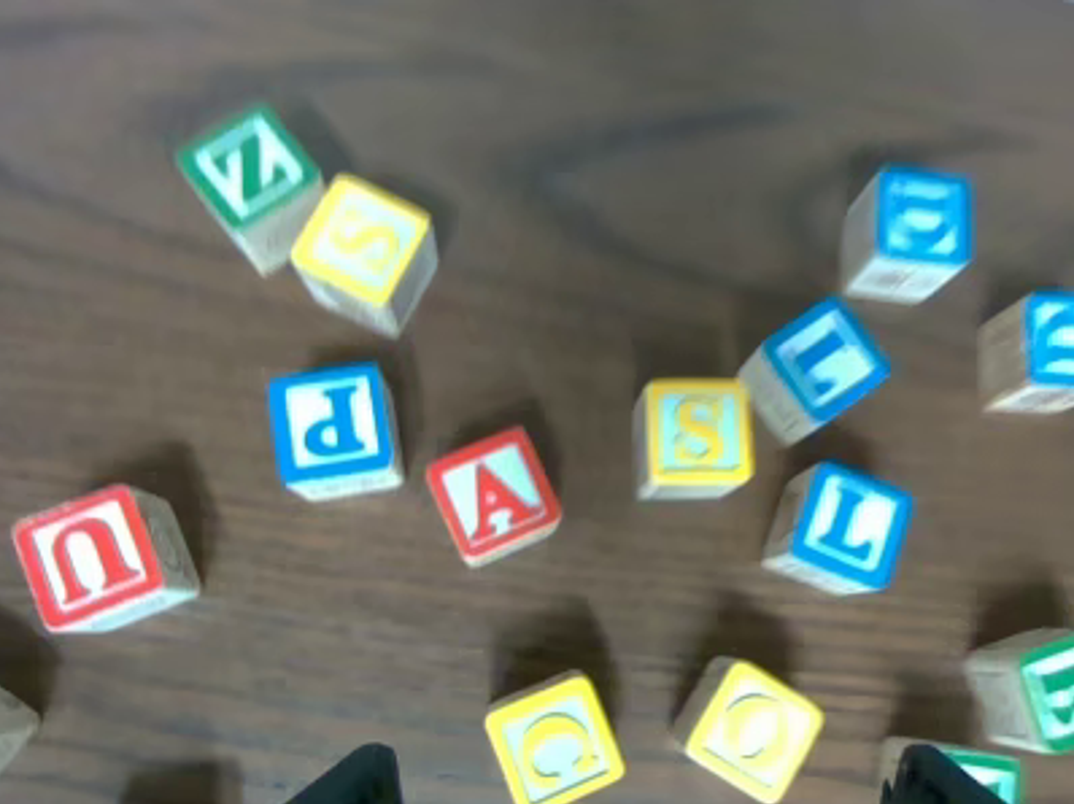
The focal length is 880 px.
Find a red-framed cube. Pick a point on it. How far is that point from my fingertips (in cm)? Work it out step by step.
Where the fingertips would meet: pixel (629, 797), depth ~ 9.5 cm
Red-framed cube: pixel (489, 486), depth ~ 24.1 cm
Ahead = object depth - fingertip depth = 24.1 - 9.5 = 14.6 cm
Right of the fingertips ~ -4.0 cm
Down from the fingertips ~ -3.4 cm
Distance = sqrt(ahead**2 + right**2 + down**2) = sqrt(14.6**2 + (-4.0)**2 + (-3.4)**2) = 15.5 cm
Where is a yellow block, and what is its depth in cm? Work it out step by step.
Location: (551, 732)
Opposite edges: (529, 688), (576, 797)
Size in pixels = sqrt((576 - 529)**2 + (797 - 688)**2) = 119 px
Physical size ~ 3.1 cm
Depth = focal length * physical size / size in pixels = 880 * 3.1 / 119 = 22.9 cm
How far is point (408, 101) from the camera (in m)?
0.29
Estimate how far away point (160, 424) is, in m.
0.26
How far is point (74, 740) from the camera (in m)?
0.24
